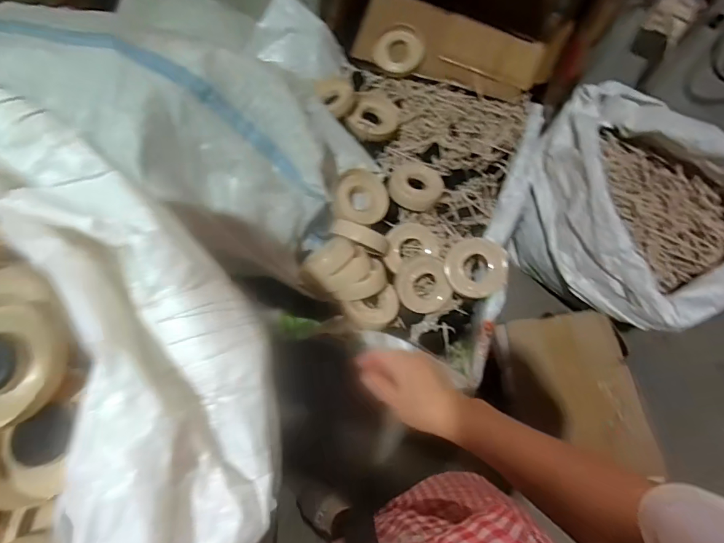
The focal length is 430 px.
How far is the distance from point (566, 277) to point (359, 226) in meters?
0.566

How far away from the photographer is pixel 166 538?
0.349 meters

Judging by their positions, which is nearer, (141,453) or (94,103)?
(141,453)

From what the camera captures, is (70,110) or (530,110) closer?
(70,110)

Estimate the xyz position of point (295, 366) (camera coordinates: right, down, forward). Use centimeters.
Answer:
(-16.0, 23.0, 103.6)

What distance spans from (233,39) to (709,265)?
143.7cm

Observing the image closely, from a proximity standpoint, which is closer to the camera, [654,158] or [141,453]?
[141,453]

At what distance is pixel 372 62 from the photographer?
4.380 feet

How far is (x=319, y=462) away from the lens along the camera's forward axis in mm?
1020

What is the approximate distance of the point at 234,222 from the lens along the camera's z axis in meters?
0.960

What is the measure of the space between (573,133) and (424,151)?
414mm

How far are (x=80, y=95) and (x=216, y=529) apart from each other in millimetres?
827

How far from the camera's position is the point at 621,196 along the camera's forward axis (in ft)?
3.615

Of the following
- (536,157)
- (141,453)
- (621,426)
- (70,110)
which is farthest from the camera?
(536,157)

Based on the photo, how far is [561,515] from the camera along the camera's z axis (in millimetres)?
358

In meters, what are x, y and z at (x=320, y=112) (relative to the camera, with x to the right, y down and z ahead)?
(-0.105, -0.401, 1.079)

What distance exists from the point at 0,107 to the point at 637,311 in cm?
116.8

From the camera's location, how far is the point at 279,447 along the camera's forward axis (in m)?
1.007

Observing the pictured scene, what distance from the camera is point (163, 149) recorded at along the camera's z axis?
88.6 cm

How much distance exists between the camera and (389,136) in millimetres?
1251

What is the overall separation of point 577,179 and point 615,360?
1.498ft

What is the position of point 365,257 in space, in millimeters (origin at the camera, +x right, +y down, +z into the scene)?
(10, -34, 1058)

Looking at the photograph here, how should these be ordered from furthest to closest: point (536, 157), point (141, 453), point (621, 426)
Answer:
1. point (536, 157)
2. point (621, 426)
3. point (141, 453)
